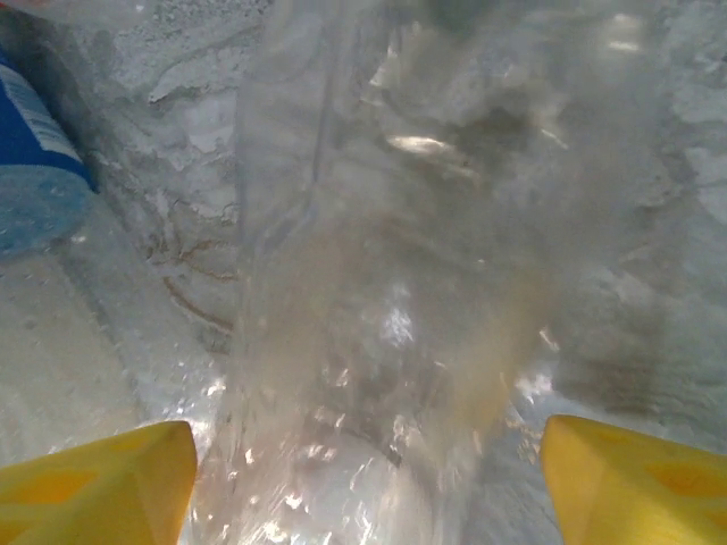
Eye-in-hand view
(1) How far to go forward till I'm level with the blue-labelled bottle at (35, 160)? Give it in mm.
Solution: 62
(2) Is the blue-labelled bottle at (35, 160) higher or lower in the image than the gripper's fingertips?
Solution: higher
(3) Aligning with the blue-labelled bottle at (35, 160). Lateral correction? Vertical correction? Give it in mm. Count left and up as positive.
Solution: (97, 47)
